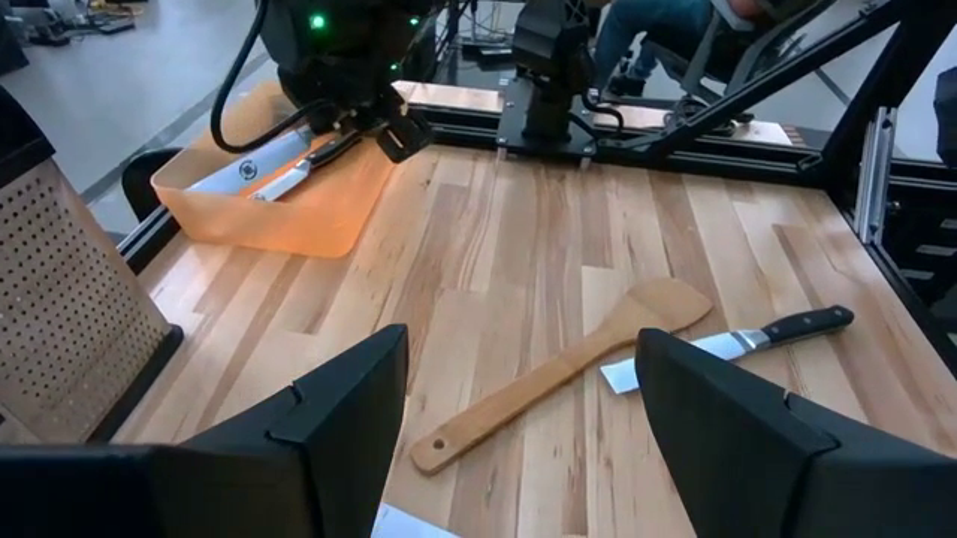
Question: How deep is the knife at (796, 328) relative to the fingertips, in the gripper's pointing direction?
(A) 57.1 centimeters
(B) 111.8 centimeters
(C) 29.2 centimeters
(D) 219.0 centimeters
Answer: C

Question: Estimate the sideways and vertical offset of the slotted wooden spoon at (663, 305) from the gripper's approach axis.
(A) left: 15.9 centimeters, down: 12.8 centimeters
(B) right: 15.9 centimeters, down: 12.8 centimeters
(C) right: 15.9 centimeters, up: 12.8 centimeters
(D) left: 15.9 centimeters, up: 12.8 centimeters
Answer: B

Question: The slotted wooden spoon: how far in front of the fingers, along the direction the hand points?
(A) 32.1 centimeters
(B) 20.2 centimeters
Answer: A

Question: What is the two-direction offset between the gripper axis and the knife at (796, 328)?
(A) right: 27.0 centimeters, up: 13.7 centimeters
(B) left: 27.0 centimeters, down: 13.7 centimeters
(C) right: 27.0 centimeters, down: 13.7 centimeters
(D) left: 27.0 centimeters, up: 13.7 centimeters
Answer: C

